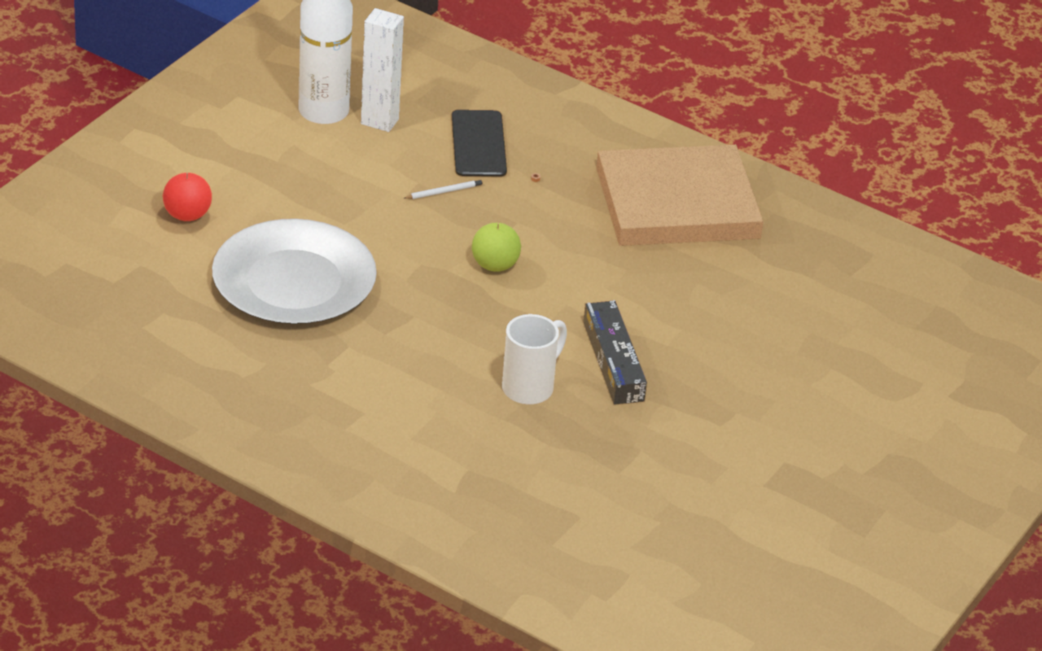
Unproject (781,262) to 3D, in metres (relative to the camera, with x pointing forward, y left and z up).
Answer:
(4.300, -0.376, 0.091)

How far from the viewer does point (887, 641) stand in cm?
373.4

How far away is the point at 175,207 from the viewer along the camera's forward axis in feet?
13.933

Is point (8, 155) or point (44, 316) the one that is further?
point (8, 155)

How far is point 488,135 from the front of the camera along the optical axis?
4474 mm

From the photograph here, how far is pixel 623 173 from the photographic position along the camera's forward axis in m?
4.383

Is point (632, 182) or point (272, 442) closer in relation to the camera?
point (272, 442)

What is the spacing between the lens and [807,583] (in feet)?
12.481

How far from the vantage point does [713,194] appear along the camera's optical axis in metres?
4.358

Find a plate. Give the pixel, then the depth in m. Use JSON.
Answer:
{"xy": [294, 270], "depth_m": 4.208}

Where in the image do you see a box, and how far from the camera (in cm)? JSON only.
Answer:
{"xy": [382, 69], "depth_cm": 441.0}

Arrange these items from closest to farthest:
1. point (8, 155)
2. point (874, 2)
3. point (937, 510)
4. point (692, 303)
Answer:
point (937, 510)
point (692, 303)
point (8, 155)
point (874, 2)

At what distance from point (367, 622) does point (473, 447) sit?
86.2 centimetres

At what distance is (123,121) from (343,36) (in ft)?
1.179

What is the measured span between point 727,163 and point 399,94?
0.503 m

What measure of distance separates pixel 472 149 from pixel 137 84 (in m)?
1.528

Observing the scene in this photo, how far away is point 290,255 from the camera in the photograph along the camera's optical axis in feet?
13.887

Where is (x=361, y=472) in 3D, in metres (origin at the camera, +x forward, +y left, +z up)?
(3.907, 0.210, -0.193)

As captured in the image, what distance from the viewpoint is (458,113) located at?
14.802 feet
